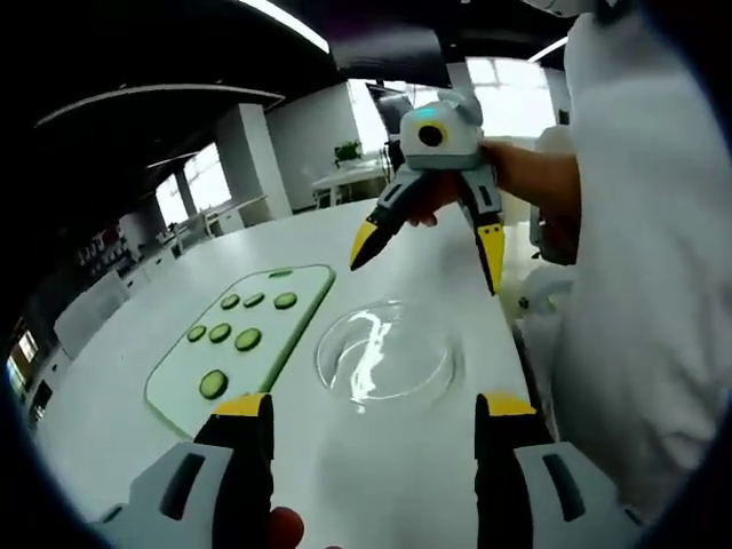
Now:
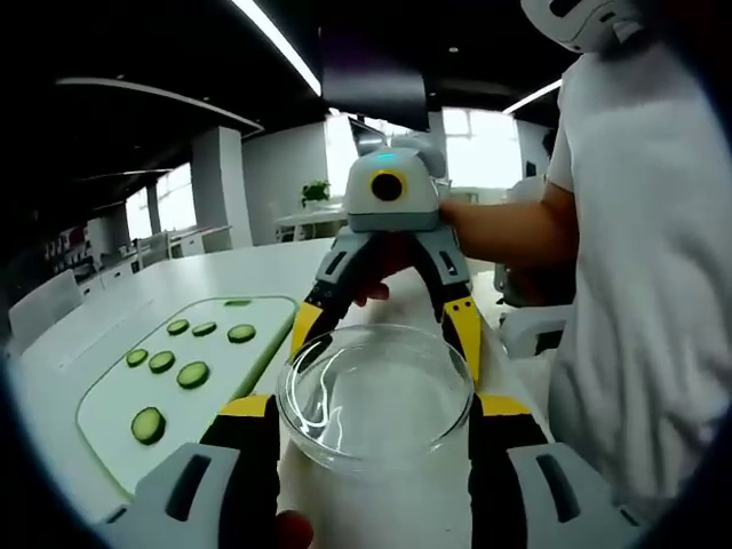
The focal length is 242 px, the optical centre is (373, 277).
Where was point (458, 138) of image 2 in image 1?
[486, 88]
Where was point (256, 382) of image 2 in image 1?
[297, 342]
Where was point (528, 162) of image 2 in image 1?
[561, 111]
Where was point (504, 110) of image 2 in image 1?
[530, 58]
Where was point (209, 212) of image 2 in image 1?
[243, 185]
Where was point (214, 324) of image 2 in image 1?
[262, 295]
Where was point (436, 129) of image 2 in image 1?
[460, 83]
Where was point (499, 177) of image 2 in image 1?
[530, 125]
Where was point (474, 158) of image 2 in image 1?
[504, 107]
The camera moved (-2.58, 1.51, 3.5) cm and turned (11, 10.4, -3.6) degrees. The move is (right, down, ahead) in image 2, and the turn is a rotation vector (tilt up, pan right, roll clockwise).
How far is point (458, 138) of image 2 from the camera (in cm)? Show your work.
Match in image 1: (486, 88)
Lens distortion: too large to triangulate
Depth by eye ~ 384.5 cm
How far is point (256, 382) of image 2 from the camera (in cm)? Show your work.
Match in image 1: (297, 342)
Lens distortion: too large to triangulate
Depth by eye ~ 15.7 cm
